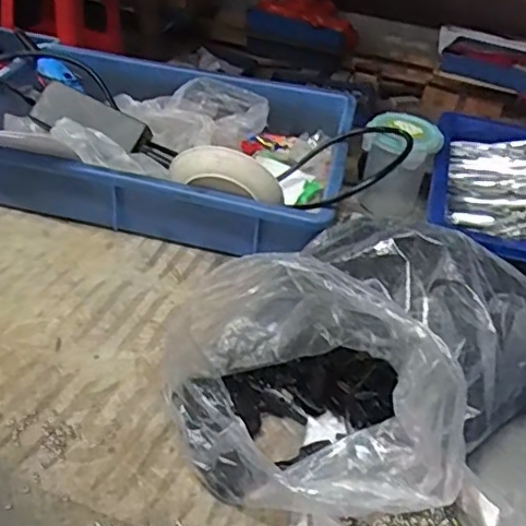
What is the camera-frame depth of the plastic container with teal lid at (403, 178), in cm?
74.2
